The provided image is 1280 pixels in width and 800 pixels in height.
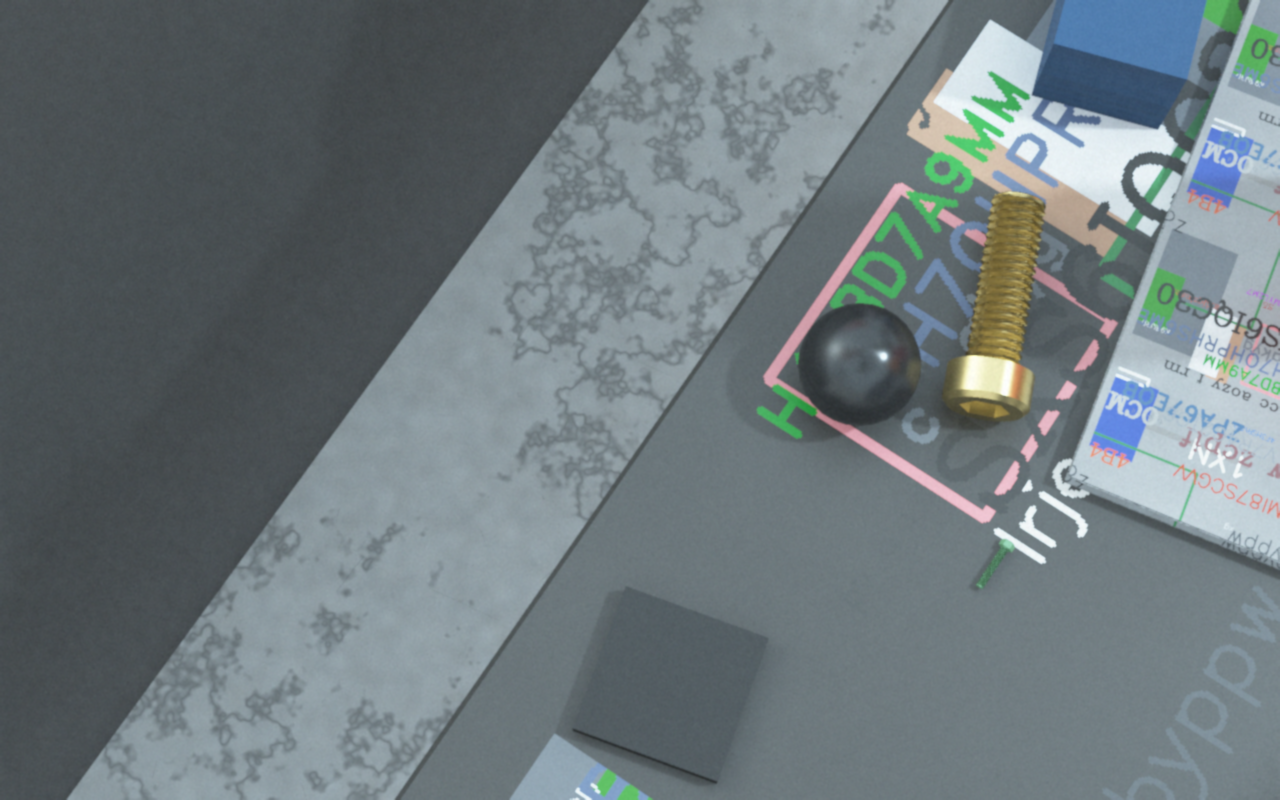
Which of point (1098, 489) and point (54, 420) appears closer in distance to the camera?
point (1098, 489)

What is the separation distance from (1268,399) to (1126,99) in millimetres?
119

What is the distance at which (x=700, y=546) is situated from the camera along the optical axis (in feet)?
2.956

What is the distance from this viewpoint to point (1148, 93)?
0.919m

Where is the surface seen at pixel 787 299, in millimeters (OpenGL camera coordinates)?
(53, 36, -926)

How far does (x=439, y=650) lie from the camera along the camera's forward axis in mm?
1678

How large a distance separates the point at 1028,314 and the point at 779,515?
0.113 meters

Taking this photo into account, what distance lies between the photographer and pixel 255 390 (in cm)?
149.1

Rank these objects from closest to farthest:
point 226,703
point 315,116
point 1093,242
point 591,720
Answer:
point 591,720
point 1093,242
point 315,116
point 226,703

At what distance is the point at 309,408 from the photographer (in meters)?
1.623

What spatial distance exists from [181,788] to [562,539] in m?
0.293

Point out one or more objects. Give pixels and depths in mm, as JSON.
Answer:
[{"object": "bolt", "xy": [1000, 316], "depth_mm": 901}]

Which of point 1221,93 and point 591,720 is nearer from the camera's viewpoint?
point 591,720

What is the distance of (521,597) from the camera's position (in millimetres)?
1689

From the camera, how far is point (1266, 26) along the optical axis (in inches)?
37.28

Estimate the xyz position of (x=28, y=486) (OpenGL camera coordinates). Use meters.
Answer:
(-0.293, -0.041, -1.238)

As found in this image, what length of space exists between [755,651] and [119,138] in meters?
0.383

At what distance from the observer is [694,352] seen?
173.6cm
